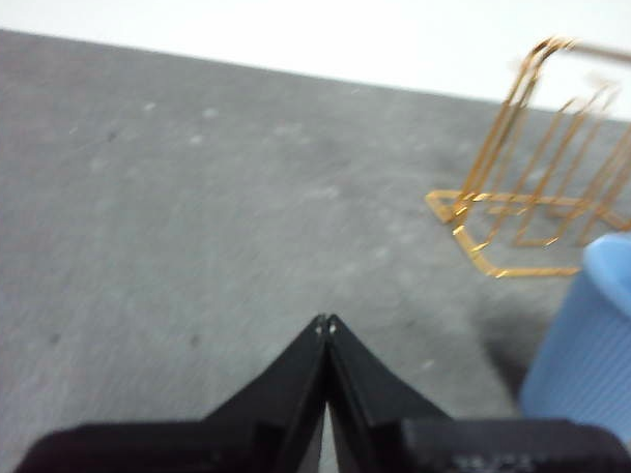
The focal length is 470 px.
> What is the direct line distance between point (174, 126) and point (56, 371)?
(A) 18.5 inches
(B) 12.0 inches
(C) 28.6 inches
(B)
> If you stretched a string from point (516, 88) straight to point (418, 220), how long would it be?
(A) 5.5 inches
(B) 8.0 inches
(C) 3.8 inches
(A)
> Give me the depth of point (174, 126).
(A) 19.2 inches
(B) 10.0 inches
(A)
